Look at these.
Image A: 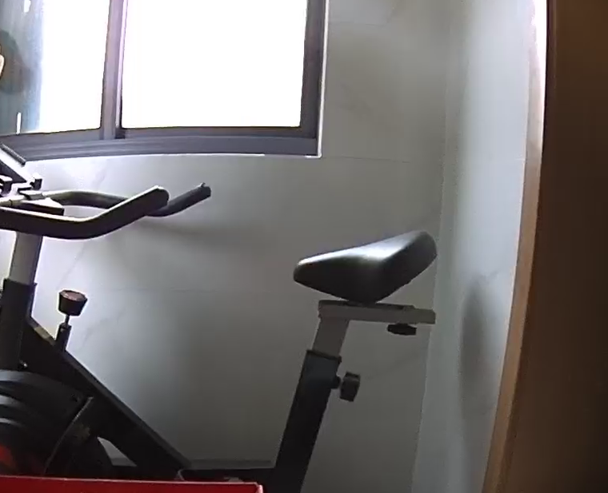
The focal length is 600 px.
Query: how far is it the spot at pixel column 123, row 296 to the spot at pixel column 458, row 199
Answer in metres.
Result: Estimated: 0.75m.
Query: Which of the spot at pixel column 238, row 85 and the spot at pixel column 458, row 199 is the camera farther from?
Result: The spot at pixel column 238, row 85 is further away.
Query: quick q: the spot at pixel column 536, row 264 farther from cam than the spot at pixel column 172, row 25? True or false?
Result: false
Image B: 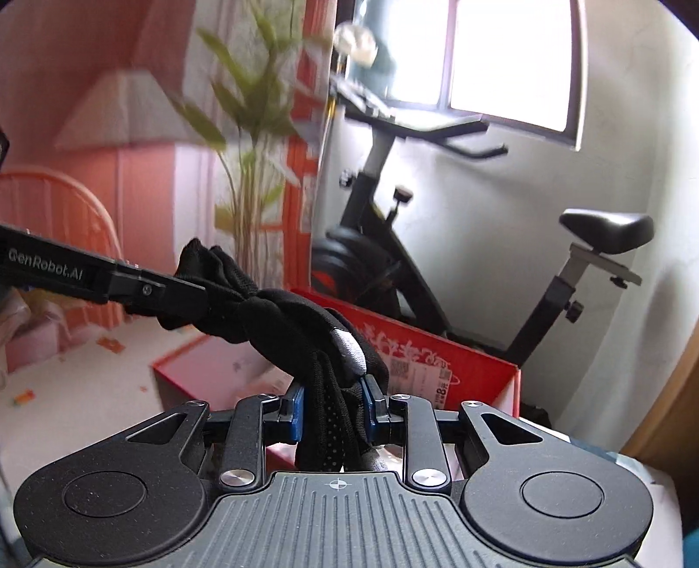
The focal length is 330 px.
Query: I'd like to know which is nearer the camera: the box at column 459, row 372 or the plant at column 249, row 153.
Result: The box is closest.
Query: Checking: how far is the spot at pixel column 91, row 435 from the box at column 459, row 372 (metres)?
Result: About 0.45m, straight-line.
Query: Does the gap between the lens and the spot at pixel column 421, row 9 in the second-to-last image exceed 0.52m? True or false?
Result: true
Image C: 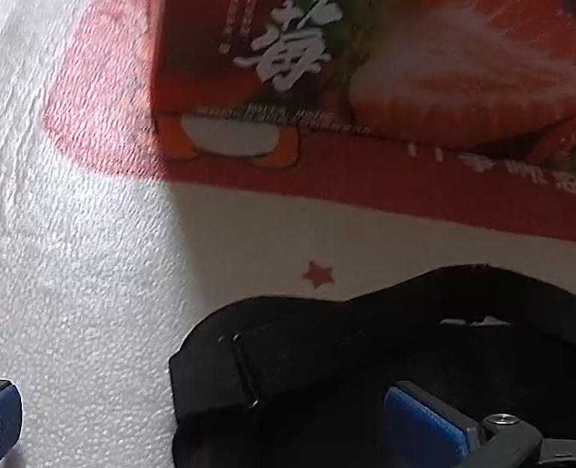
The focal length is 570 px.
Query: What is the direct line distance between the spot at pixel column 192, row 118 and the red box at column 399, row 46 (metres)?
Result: Just about 0.10m.
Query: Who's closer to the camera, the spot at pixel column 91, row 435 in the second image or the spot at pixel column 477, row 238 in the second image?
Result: That's the spot at pixel column 91, row 435 in the second image.
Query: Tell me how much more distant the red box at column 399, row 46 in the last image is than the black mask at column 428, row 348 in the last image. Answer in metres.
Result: The gap is 0.05m.
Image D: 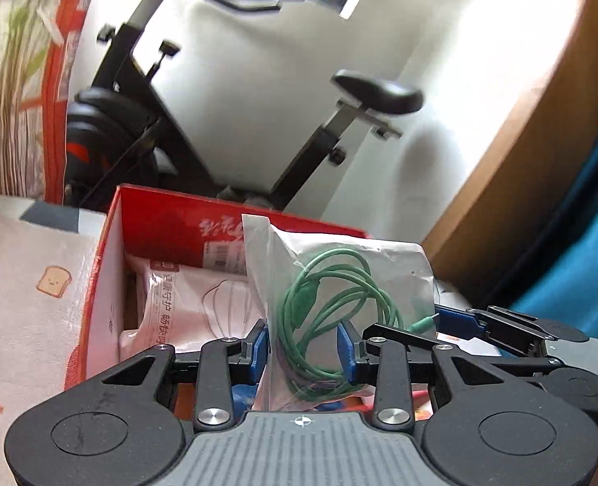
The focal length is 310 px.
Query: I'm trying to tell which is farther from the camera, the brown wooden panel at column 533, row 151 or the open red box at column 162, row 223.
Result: Looks like the brown wooden panel.
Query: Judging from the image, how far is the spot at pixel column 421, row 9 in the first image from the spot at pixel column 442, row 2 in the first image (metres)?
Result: The distance is about 0.05m.
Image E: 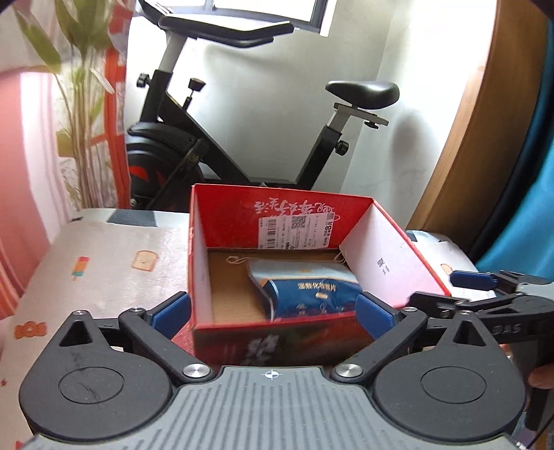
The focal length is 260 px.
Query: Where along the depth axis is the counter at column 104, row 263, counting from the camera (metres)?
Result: 0.35m, roughly.
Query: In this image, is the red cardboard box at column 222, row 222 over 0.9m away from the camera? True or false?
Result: false
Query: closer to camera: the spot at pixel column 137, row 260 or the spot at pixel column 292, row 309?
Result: Pretty sure it's the spot at pixel column 292, row 309.
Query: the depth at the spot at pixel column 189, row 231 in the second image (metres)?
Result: Somewhere near 0.56m.
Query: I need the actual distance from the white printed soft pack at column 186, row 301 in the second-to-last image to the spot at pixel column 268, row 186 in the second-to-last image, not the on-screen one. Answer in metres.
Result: Around 0.89m, point to point.
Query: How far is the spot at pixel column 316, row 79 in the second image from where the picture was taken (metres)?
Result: Estimated at 0.63m.
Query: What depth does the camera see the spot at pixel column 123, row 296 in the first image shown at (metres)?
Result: Its depth is about 1.30m.
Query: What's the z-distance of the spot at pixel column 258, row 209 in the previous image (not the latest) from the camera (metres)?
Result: It's 0.32m away.
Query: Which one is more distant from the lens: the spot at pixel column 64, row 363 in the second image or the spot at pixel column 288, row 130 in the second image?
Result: The spot at pixel column 288, row 130 in the second image lies farther out.
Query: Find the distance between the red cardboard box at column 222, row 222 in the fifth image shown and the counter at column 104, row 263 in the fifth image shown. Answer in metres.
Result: Around 0.21m.
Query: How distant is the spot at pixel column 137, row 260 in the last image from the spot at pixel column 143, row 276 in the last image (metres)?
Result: 0.04m or so.
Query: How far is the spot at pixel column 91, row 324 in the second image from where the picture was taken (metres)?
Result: Estimated at 0.44m.
